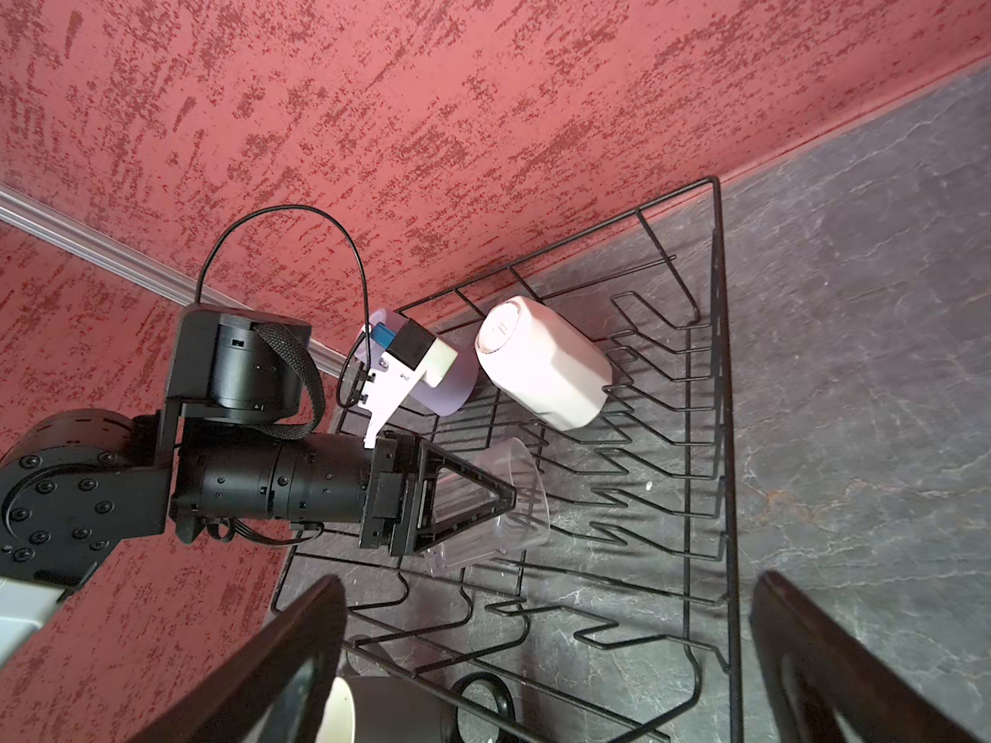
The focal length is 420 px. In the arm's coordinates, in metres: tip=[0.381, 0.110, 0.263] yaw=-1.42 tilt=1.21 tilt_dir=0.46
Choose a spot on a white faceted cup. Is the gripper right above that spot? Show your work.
White faceted cup: pixel (543, 363)
Going straight down, the gripper lands at: (796, 652)
Offset right in the image ≈ -0.094 m
Offset up in the image ≈ 0.173 m
Image right, in the arm's axes = (cos(yaw), sin(yaw)) = (cos(-1.42), sin(-1.42)) = (0.150, -0.989)
Image up, in the arm's axes = (-sin(yaw), cos(yaw)) = (0.989, 0.150)
Move = offset right × image right + offset up × image up = -0.094 × (0.150, -0.989) + 0.173 × (0.989, 0.150) = (0.157, 0.119) m
New position = tip + move = (0.381, 0.110) + (0.157, 0.119) = (0.538, 0.229) m
Length of the move = √(0.157² + 0.119²) = 0.197 m
Lined up (within 0.02 m)? 0.197 ≥ 0.02, so no
